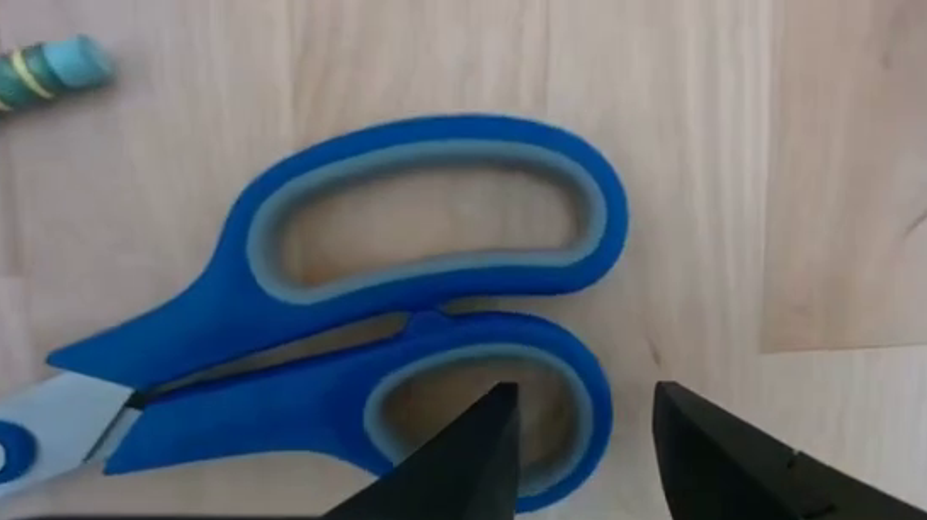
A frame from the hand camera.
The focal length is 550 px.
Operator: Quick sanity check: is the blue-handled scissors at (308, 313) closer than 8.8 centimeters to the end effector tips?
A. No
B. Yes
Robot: B
